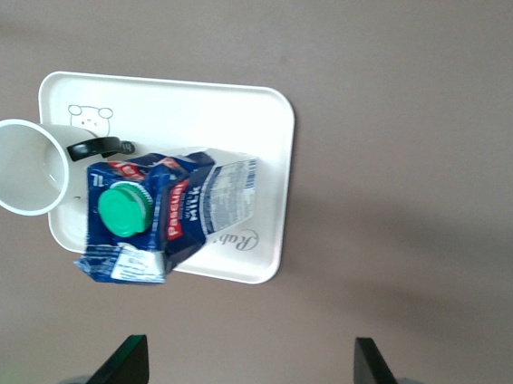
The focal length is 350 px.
**Question:** If the arm must approach the cup from the side without crossing over the green cap located at (125, 206) in the image, should it come from the left or right?
**Answer:** left

**Question:** Measuring sideways from the cup, which edge of the frame, left or right, could a ruler reach only in the longest distance?
**Answer:** right

